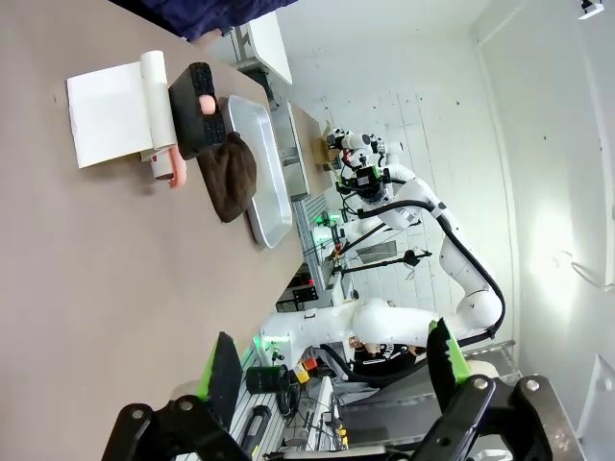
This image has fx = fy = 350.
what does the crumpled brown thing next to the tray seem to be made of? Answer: soft fabric
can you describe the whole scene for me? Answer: it's a sideways view of a robotics workspace, with black gripper fingers with bright green parts at the edge of the frame. a tan table holds a shallow tray, a brown cloth, a black block-like item and a white roll with a sheet pulled out. a white robot arm stands beyond it in a white-walled room, and part of a person in dark blue clothing shows at the top.
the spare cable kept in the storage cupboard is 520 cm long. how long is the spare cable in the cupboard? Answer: the spare cable is 520 cm long.
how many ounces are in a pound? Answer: 16 ounces
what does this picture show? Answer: a tan table with a few household-looking items on it, seen past a black gripper, with a white robot arm in the background.
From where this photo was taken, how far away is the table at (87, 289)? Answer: 28.9 centimetres.
